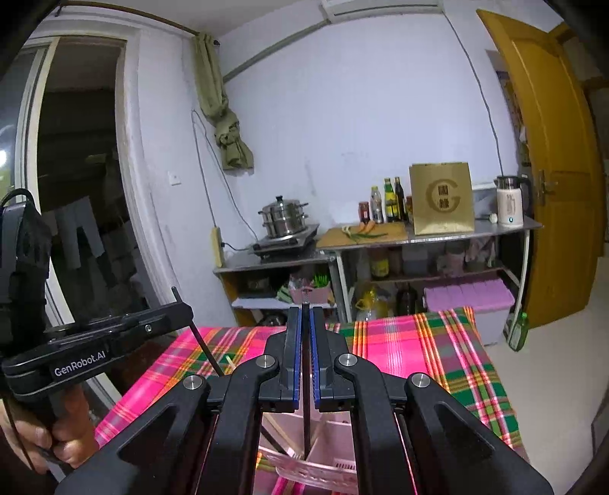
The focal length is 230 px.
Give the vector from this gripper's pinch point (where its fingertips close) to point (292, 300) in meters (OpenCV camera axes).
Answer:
(-0.059, 0.213, 1.151)

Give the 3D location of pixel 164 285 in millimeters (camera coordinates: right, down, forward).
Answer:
(-727, 159, 1072)

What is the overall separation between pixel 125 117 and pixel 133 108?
0.065m

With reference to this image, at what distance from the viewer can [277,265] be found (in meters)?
1.168

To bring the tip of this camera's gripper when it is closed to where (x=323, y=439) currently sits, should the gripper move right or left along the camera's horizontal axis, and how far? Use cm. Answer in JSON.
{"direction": "right", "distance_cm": 2.1}

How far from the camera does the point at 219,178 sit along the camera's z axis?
4.595 feet

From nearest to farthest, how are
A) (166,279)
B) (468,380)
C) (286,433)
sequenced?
(286,433), (468,380), (166,279)

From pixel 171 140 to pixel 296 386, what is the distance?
1.395m

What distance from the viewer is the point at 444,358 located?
0.340m

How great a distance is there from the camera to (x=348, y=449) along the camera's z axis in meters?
0.191

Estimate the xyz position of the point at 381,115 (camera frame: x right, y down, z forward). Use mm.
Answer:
(475, -843, 1178)

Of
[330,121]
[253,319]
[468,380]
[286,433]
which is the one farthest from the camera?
[253,319]

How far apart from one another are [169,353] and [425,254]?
1332 millimetres

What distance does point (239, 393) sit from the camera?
0.061 m

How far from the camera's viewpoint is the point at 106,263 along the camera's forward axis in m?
2.217

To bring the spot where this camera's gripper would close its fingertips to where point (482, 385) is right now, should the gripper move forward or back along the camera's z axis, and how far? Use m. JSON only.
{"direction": "forward", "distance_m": 0.119}

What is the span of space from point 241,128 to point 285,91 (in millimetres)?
412

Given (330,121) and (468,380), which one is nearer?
(468,380)

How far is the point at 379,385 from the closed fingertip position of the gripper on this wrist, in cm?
7.0

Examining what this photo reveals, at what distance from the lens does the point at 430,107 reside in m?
1.047

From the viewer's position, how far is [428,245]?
1.247 meters

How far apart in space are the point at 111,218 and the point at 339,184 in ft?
8.790

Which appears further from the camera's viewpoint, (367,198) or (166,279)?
(367,198)

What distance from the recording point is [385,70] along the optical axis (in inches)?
41.18

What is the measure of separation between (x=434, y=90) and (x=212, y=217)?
62.62 inches

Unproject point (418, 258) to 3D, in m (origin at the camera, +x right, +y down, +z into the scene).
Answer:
(0.682, 0.019, 1.267)

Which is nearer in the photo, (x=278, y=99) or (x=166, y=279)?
(x=166, y=279)
